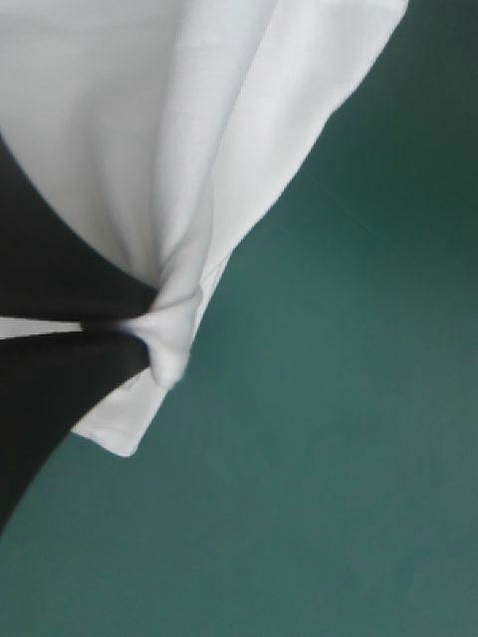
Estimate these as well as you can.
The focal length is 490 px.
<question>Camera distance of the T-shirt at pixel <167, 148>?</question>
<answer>The camera is 15.7 centimetres from the T-shirt at pixel <167, 148>.</answer>
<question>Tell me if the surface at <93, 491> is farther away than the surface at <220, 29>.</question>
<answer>yes</answer>
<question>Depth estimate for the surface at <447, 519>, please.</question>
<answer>The depth is 22.1 centimetres.</answer>
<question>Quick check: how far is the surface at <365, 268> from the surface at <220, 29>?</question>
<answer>Somewhere around 10.8 centimetres.</answer>
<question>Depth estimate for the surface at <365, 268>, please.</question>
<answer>21.6 centimetres.</answer>
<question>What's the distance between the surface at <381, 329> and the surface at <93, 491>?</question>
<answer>Best guess: 13.7 centimetres.</answer>
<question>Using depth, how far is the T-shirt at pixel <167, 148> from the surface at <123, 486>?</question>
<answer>That's roughly 13.2 centimetres.</answer>
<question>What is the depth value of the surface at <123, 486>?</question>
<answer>20.0 centimetres.</answer>
